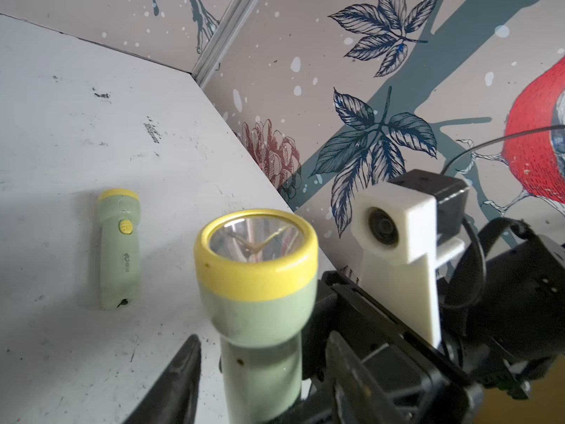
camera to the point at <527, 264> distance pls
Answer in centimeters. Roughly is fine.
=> Roughly 16 centimeters.
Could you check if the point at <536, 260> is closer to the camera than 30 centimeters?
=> Yes.
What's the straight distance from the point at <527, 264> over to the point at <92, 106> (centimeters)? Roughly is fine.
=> Roughly 53 centimeters.
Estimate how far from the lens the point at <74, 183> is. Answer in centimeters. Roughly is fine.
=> Roughly 27 centimeters.
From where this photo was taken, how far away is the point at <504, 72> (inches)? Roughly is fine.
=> Roughly 20 inches.
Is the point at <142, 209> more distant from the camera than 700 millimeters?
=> No.
